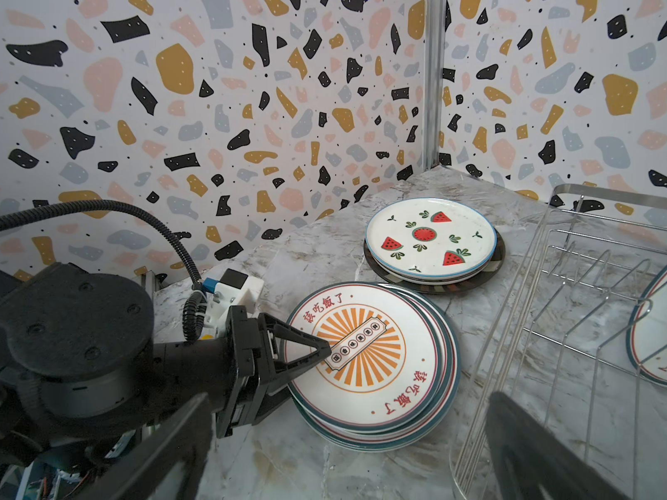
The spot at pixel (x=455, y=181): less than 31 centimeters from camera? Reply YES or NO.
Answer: NO
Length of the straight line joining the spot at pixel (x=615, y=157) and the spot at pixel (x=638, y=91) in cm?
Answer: about 9.2 centimeters
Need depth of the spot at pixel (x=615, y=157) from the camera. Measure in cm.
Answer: about 43.7 centimeters
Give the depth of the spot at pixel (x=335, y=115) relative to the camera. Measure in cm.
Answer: about 61.9 centimeters
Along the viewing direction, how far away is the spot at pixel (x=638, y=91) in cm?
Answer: about 38.6 centimeters
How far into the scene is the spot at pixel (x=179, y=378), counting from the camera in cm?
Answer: about 21.9 centimeters
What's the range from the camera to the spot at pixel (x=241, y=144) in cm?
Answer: about 55.9 centimeters
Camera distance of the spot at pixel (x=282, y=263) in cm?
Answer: about 52.7 centimeters
